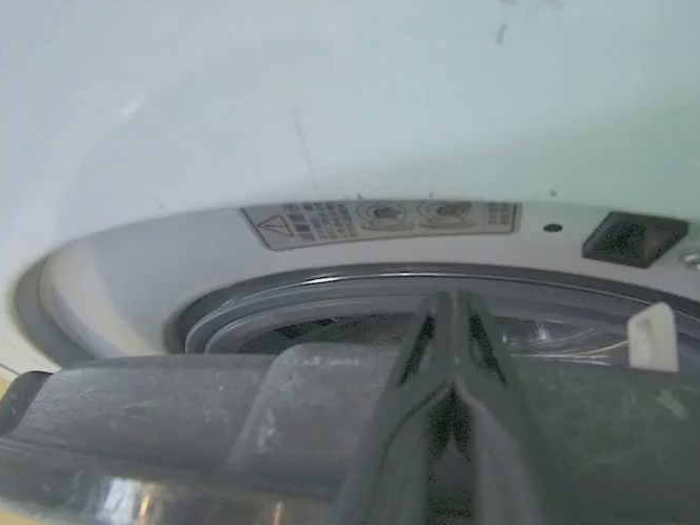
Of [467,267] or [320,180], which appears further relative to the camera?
[467,267]

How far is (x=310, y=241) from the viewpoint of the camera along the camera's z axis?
0.160 metres

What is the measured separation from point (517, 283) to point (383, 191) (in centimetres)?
8.3

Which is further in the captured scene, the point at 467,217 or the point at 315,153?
the point at 467,217

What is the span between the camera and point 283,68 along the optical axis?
80mm

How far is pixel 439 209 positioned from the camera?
135 mm

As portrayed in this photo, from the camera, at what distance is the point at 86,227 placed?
136 mm

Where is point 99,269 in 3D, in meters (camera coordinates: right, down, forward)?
(-0.088, 0.003, 0.202)

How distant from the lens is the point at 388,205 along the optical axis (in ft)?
0.456

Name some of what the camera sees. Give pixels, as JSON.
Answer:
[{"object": "door", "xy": [142, 461]}]

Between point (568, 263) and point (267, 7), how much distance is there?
0.117 metres

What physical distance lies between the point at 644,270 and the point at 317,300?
0.114 m

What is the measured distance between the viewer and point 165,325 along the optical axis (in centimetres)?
24.8

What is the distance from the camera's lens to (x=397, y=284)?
0.588ft

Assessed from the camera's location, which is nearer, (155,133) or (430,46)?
(430,46)

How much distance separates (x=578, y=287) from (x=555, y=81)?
10.9 cm

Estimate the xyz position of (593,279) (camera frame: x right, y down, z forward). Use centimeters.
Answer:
(8.1, 0.6, 16.1)

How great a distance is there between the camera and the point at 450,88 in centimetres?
7.7
